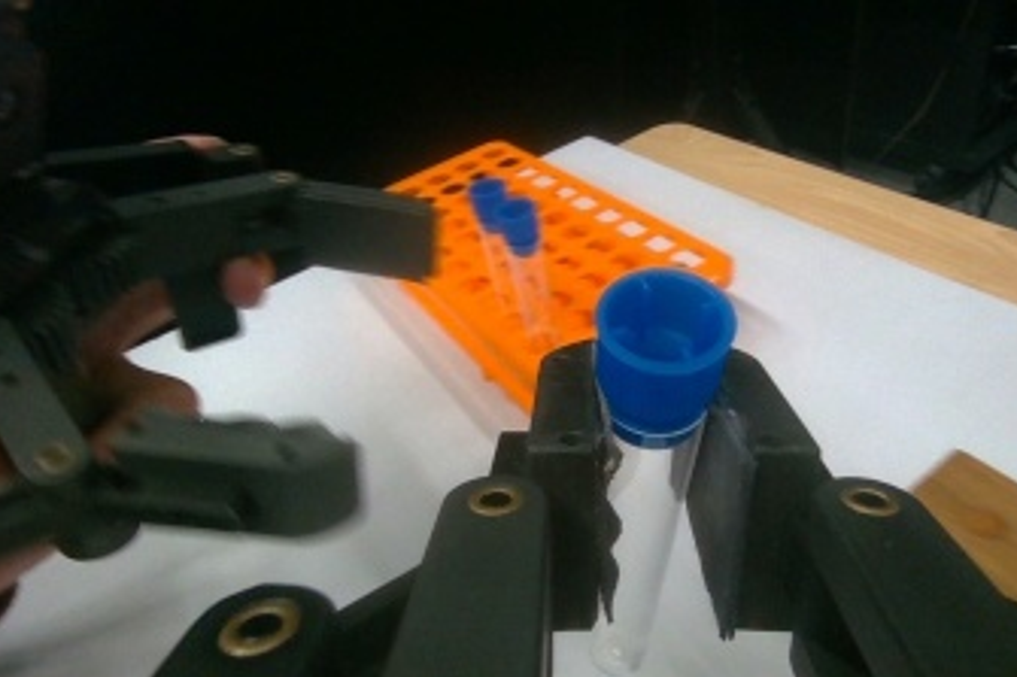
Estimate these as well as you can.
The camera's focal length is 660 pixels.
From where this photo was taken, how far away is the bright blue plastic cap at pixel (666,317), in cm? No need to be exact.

7 cm

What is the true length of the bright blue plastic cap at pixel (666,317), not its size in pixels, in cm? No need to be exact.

2 cm

